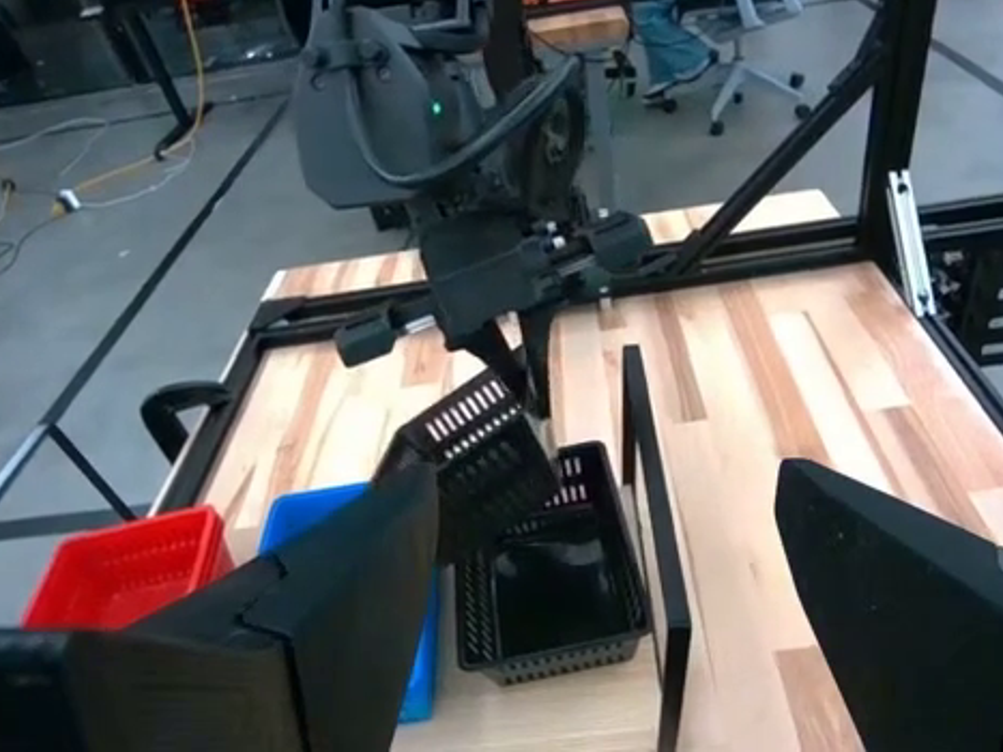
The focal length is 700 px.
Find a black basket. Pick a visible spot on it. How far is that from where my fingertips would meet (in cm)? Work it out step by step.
Where the fingertips would meet: pixel (606, 493), depth ≈ 11.0 cm
Black basket: pixel (550, 619), depth ≈ 46.7 cm
Ahead = object depth - fingertip depth = 46.7 - 11.0 = 35.7 cm
Right of the fingertips ≈ -0.4 cm
Down from the fingertips ≈ 14.7 cm
Total distance = sqrt(ahead^2 + right^2 + down^2) = sqrt(35.7^2 + (-0.4)^2 + 14.7^2) = 38.6 cm
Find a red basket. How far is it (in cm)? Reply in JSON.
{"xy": [127, 568], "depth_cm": 51.1}
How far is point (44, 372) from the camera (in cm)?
246.8
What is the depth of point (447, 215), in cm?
33.8
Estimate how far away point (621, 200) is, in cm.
268.6
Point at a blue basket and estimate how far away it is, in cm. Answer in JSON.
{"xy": [303, 505], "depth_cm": 49.3}
